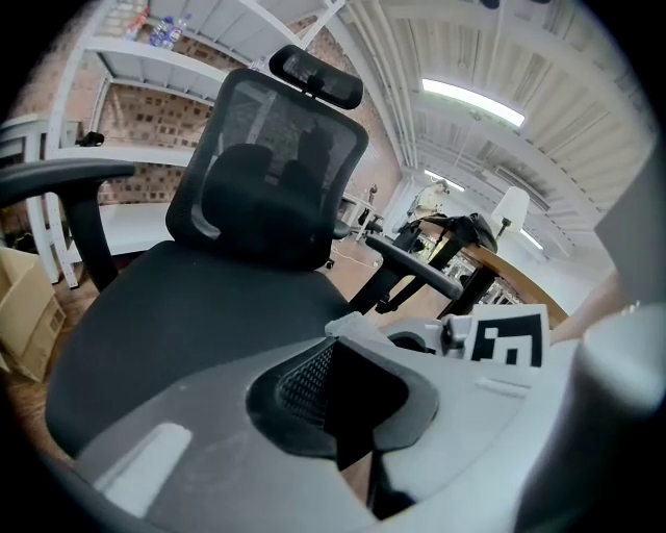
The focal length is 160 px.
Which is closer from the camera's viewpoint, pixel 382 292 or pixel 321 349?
pixel 321 349

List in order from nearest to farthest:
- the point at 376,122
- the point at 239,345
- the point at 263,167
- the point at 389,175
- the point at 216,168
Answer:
1. the point at 239,345
2. the point at 216,168
3. the point at 263,167
4. the point at 376,122
5. the point at 389,175

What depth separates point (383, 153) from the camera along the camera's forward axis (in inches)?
124.00

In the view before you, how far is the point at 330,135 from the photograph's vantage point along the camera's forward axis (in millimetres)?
431

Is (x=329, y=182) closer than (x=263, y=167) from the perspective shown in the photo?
No

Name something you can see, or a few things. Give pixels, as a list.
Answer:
- seat [176,334]
- mesh backrest [264,176]

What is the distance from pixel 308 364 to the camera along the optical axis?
7.6 centimetres

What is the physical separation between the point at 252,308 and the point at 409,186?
17.624ft

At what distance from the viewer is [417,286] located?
44.2cm

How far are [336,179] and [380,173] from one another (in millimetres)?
3927

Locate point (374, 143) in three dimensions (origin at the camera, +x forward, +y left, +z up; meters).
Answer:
(2.640, -0.807, 2.395)

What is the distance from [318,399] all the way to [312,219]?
0.433m

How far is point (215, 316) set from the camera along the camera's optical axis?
0.199 metres

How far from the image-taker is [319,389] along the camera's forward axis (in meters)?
0.084

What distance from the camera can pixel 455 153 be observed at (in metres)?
2.618

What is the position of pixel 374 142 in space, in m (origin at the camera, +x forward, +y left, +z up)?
(2.621, -0.803, 2.405)

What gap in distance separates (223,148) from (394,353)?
50.9cm

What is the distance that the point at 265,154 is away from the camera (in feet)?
1.160
